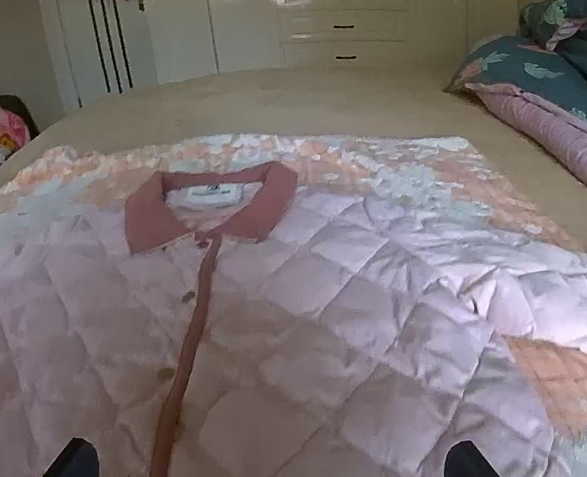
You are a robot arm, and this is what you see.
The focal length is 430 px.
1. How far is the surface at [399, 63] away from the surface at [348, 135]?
79.9 inches.
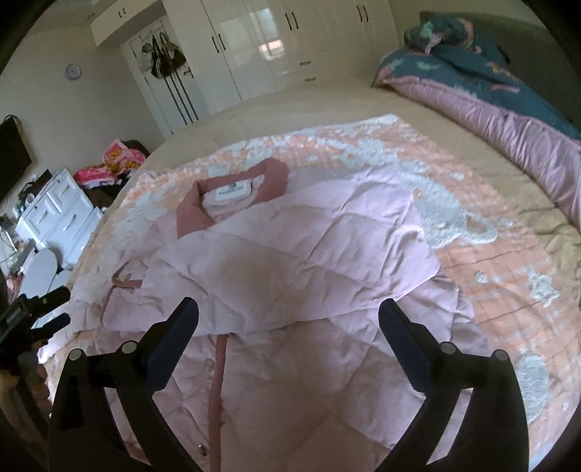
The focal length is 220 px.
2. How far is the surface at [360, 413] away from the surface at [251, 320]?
5.3 inches.
